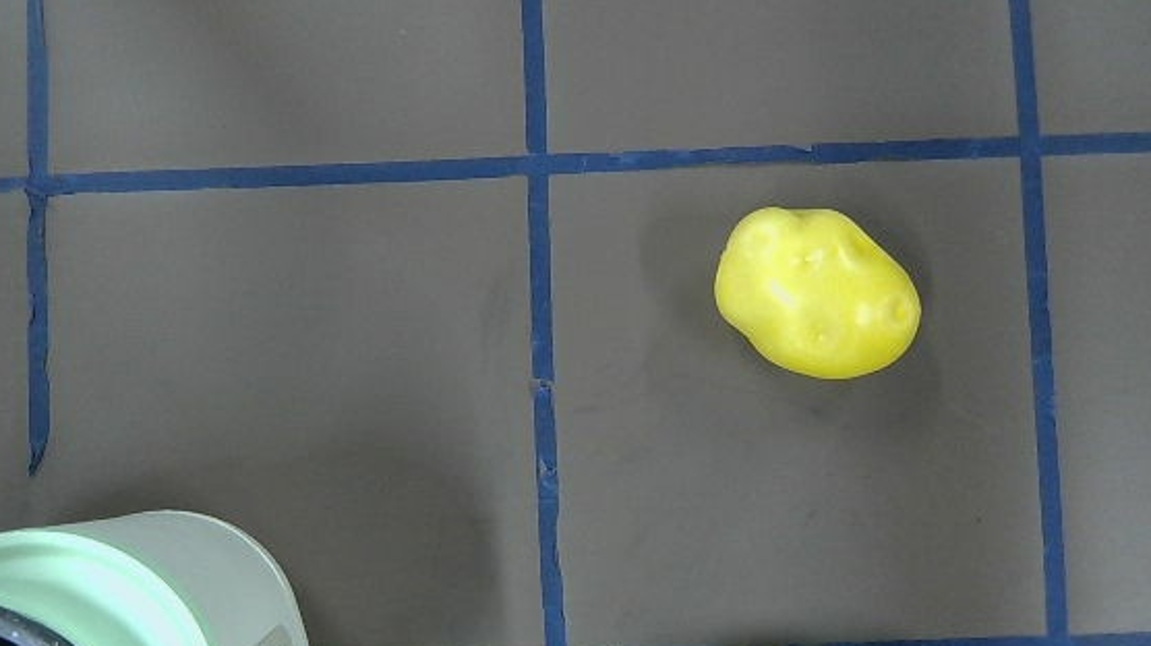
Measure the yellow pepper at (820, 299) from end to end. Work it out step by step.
True span ≈ 9.1 cm
Edge pixels: (741, 221), (886, 365)
Apparent span = √((886 - 741)² + (365 - 221)²) = 204 px
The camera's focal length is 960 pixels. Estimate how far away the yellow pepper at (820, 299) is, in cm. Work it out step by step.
Distance = focal length × true span / apparent span = 960 × 9.1 / 204 = 42.8 cm
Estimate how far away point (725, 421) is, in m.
0.461
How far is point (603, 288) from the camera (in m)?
0.464
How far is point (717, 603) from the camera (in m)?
0.459
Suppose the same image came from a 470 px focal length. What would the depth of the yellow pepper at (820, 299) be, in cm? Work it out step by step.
Distance = focal length × true span / apparent span = 470 × 9.1 / 204 = 21.0 cm
